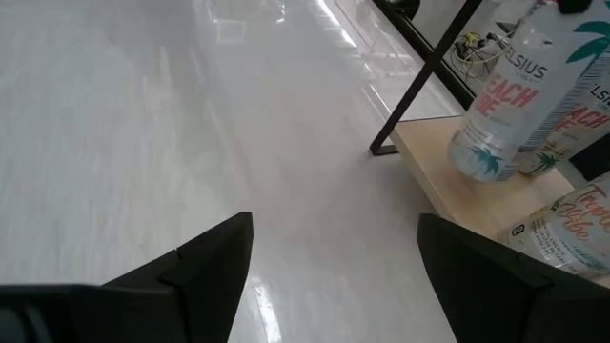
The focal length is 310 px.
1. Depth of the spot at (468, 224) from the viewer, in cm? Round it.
26cm
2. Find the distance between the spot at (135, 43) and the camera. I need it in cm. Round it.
34cm
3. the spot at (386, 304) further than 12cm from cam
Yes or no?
yes
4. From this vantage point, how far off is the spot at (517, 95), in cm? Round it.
22cm
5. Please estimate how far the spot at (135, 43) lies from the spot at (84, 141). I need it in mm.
148mm
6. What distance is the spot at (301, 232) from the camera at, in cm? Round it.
26cm
